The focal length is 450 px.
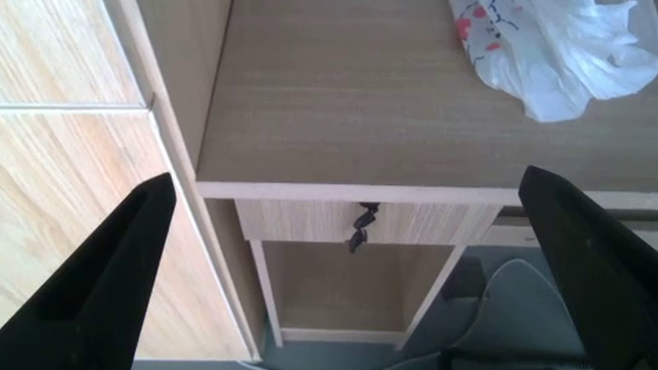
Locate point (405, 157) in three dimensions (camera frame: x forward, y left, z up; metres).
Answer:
(0.453, -0.075, 0.026)

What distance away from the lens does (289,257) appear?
1024 mm

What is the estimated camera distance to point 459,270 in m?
1.139

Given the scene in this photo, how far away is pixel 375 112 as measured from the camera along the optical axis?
1.600 ft

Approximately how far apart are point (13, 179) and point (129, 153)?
12.7cm

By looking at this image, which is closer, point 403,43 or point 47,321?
point 47,321

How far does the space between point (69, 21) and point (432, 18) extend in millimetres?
447

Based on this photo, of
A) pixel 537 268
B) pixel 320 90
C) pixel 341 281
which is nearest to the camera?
pixel 320 90

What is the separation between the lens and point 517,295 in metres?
1.108

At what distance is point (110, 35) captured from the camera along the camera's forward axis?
0.272m

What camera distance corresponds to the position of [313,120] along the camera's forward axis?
1.564 feet

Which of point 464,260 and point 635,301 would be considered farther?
point 464,260

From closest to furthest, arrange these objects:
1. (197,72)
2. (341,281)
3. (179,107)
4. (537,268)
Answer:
1. (179,107)
2. (197,72)
3. (341,281)
4. (537,268)

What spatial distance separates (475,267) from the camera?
3.754 feet

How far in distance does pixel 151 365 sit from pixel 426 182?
83.6 cm

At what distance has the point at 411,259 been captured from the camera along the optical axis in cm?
87.3

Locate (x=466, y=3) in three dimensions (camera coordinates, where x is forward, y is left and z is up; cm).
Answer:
(55.6, -16.2, 21.5)

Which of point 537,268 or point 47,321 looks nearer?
point 47,321

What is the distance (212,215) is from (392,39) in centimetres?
30.1

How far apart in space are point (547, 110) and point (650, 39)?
154mm

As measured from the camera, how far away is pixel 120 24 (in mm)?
275

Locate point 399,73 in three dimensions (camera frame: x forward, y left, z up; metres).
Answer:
(0.525, -0.079, 0.125)

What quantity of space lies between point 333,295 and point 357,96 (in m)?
0.589
